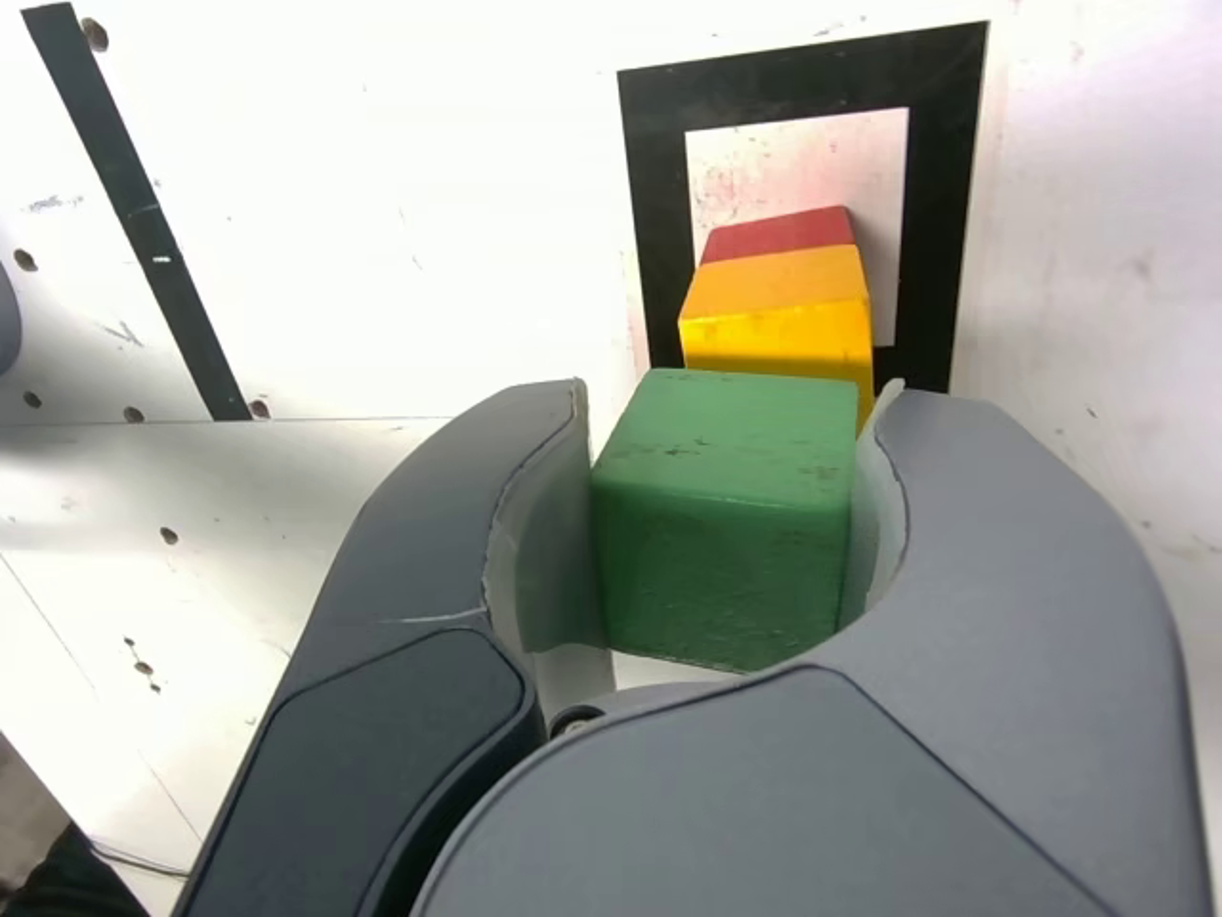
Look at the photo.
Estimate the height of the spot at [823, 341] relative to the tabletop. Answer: Measured up from the tabletop, the spot at [823, 341] is at 0.086 m.
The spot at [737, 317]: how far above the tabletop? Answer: Relative to the tabletop, the height of the spot at [737, 317] is 0.083 m.
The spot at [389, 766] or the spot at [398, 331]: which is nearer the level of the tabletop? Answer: The one that's lower is the spot at [398, 331].
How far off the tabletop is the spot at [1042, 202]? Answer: Measured up from the tabletop, the spot at [1042, 202] is at 0.000 m.
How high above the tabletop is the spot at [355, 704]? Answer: Relative to the tabletop, the height of the spot at [355, 704] is 0.193 m.
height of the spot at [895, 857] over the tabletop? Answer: Relative to the tabletop, the height of the spot at [895, 857] is 0.202 m.
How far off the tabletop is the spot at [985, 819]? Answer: The spot at [985, 819] is 0.198 m above the tabletop.
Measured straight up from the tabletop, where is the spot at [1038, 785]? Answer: Measured up from the tabletop, the spot at [1038, 785] is at 0.195 m.
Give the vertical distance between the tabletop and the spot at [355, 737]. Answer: Relative to the tabletop, the height of the spot at [355, 737] is 0.196 m.
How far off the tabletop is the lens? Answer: The camera is 0.234 m above the tabletop.
